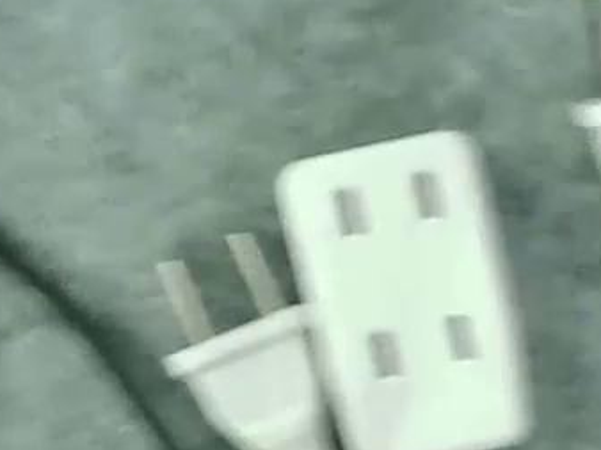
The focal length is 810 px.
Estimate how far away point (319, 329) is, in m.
0.121
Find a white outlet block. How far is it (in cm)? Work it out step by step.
Position in the image: (390, 221)
Edge pixels: (311, 325), (505, 279)
Size in pixels = √((505 − 311)² + (325 − 279)²) = 199 px
True size ≈ 2.9 cm
Depth = focal length × true size / size in pixels = 810 × 2.9 / 199 = 11.8 cm
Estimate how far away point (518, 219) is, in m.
0.134
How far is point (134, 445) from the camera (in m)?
0.136
